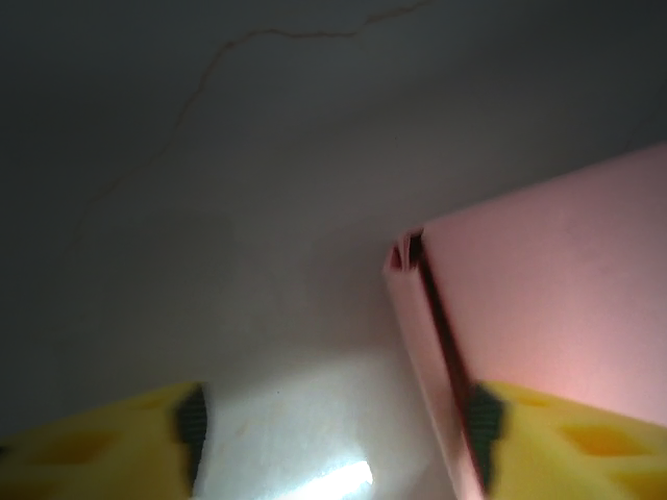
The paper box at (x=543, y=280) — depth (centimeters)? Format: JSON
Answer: {"answer_cm": 12.4}
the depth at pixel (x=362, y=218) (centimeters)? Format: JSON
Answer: {"answer_cm": 12.3}
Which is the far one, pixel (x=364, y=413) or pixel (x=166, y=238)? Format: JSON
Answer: {"answer": "pixel (x=364, y=413)"}
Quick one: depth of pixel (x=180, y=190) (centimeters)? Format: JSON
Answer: {"answer_cm": 10.5}
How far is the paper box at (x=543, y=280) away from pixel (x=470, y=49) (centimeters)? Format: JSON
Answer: {"answer_cm": 8.0}
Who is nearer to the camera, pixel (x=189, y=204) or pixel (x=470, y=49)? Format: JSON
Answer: {"answer": "pixel (x=189, y=204)"}
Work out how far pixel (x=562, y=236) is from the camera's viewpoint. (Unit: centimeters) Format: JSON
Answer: {"answer_cm": 12.5}
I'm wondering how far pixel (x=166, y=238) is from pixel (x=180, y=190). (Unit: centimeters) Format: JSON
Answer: {"answer_cm": 1.3}
